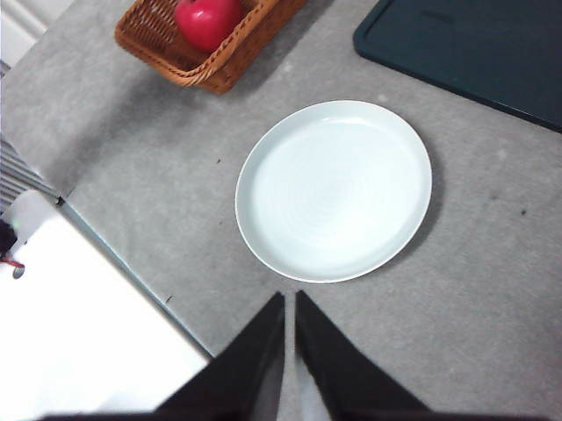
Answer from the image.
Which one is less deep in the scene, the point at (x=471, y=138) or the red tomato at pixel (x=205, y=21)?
the point at (x=471, y=138)
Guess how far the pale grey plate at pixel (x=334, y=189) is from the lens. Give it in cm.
38.0 centimeters
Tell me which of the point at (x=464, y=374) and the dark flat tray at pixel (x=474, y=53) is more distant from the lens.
the dark flat tray at pixel (x=474, y=53)
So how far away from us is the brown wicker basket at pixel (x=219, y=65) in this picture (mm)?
420 millimeters
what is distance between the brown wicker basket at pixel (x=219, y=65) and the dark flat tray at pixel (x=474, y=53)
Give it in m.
0.255 meters
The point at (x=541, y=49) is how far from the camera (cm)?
36.1 centimeters
